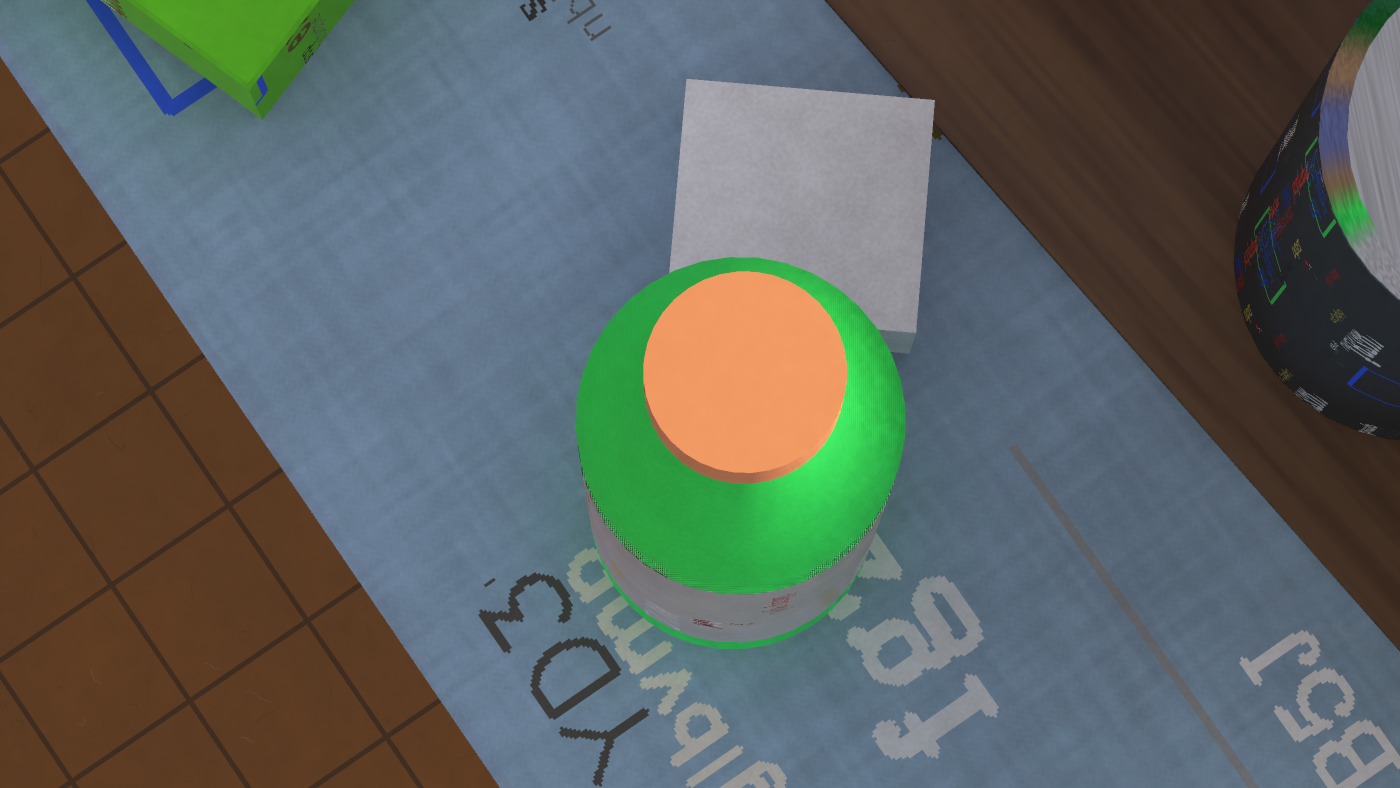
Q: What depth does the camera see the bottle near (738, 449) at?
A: 67.7 cm
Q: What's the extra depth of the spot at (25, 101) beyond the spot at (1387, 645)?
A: 82.9 cm
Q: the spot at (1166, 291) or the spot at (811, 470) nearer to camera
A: The spot at (811, 470)
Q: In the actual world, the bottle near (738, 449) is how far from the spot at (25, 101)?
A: 103.1 cm
